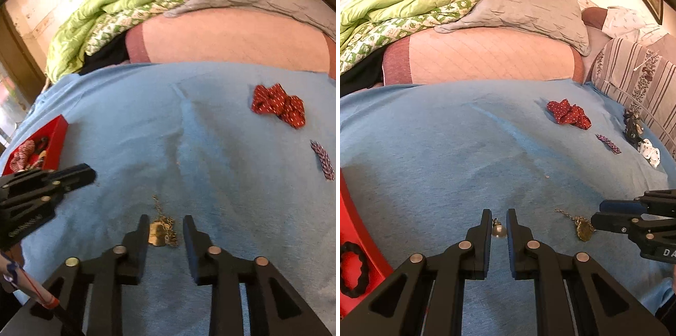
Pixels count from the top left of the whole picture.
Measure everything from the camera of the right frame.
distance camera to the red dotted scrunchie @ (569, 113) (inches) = 11
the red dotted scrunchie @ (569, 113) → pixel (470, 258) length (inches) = 12
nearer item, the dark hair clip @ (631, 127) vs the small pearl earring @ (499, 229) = small pearl earring
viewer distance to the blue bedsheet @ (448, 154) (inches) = 8
